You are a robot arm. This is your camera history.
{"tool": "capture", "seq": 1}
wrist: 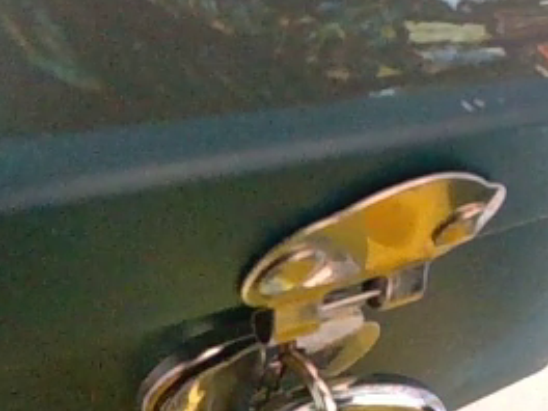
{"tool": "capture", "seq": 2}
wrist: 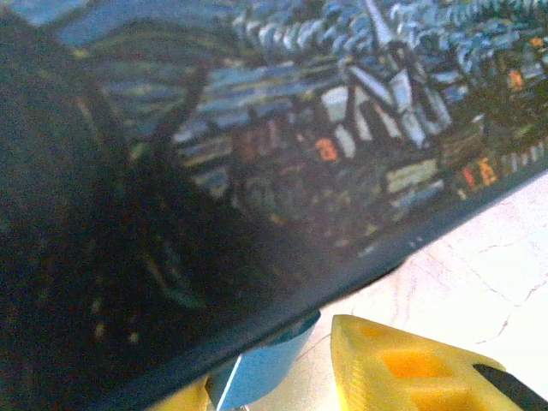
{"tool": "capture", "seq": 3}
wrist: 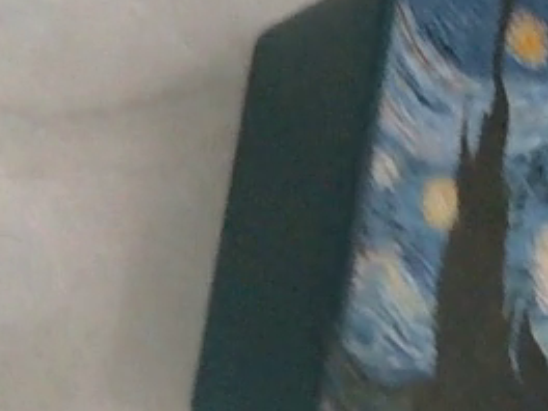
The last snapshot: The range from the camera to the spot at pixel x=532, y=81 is 19 cm.
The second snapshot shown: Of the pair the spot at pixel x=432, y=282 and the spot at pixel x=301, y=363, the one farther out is the spot at pixel x=432, y=282.
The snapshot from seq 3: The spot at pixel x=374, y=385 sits 16 cm from the camera.
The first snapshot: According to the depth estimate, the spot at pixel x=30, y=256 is 5 cm from the camera.
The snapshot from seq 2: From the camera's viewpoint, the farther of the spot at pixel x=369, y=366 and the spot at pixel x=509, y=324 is the spot at pixel x=509, y=324.
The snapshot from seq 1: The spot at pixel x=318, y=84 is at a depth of 5 cm.
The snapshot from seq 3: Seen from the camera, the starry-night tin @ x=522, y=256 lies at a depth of 18 cm.
